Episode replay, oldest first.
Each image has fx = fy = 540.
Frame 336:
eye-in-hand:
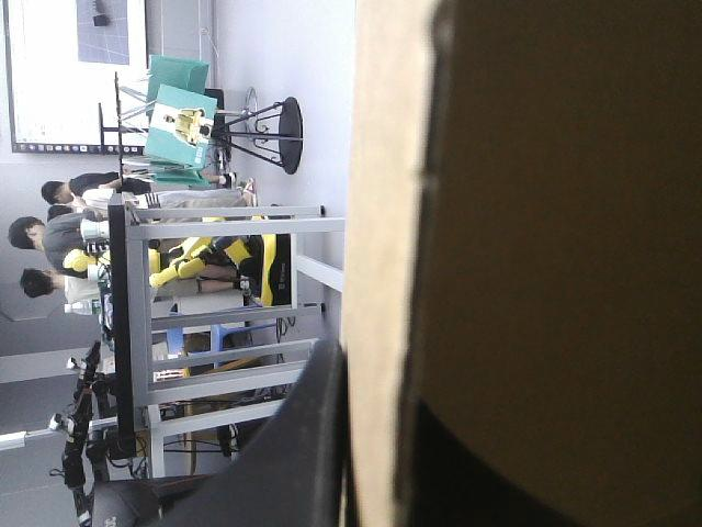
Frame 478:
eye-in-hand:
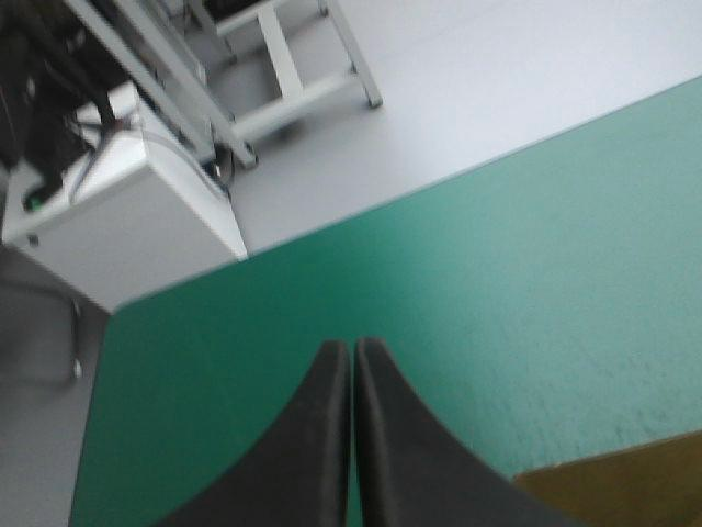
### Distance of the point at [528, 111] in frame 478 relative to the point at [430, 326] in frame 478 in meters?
1.32 m

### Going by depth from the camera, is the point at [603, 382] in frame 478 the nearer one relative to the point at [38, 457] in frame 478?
Yes

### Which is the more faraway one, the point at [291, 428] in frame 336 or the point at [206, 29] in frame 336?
The point at [206, 29] in frame 336

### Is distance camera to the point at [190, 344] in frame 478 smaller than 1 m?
Yes

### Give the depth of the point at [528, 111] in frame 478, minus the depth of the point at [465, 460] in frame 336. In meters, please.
1.57 m

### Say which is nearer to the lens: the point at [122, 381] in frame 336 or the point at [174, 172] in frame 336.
The point at [122, 381] in frame 336

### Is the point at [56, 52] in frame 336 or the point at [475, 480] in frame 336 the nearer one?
The point at [475, 480] in frame 336

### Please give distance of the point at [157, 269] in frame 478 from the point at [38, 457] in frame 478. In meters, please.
0.69 m

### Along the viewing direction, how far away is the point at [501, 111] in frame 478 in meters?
1.69 m

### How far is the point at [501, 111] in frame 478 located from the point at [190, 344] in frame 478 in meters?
1.36 m

